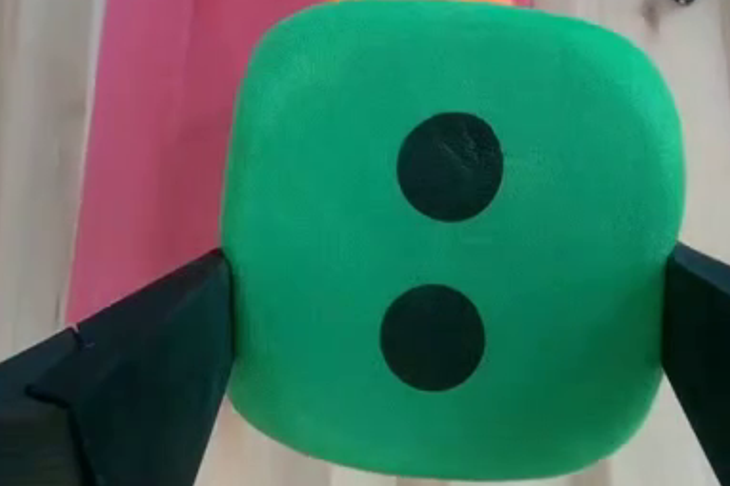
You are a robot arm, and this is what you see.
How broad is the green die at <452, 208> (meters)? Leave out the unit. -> 0.070
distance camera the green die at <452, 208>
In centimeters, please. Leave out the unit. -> 9.9
